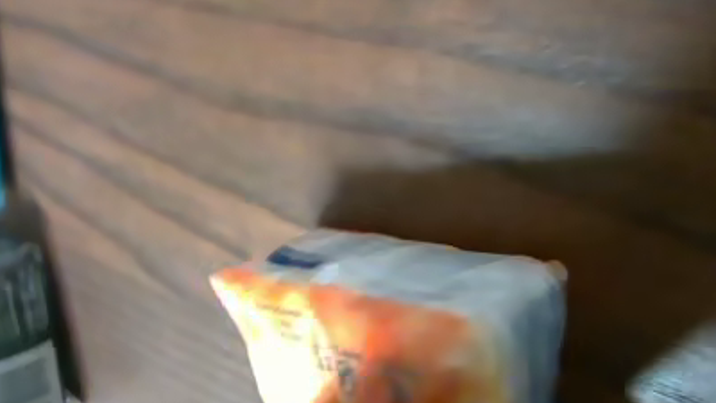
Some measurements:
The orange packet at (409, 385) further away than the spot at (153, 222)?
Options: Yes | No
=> No
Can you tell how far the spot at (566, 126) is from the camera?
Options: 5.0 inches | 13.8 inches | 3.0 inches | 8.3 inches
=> 3.0 inches
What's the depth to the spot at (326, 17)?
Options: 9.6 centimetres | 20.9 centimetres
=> 9.6 centimetres
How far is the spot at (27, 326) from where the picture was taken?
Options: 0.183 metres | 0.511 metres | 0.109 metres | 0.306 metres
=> 0.183 metres
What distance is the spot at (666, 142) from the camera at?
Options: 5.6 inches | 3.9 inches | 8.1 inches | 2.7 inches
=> 2.7 inches
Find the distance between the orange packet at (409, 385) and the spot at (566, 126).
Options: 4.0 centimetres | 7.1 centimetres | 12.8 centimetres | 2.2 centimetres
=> 4.0 centimetres
